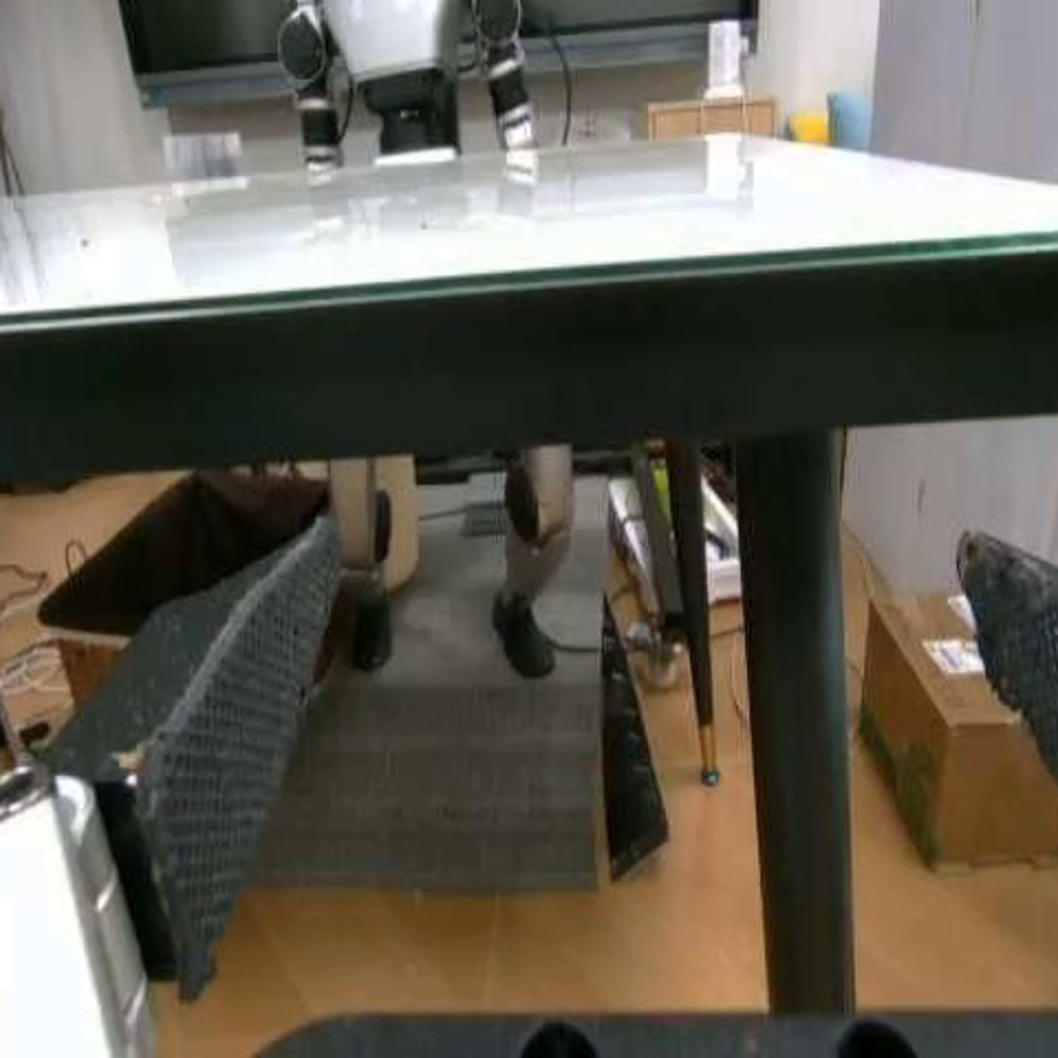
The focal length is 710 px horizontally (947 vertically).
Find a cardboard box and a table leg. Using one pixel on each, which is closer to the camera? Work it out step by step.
Cardboard box: at (981, 803), depth ≈ 97.7 cm
Table leg: at (790, 563), depth ≈ 30.6 cm
Comparison: 30.6 < 97.7
Answer: table leg
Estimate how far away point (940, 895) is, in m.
0.987
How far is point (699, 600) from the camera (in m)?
1.048
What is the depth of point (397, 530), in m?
1.447
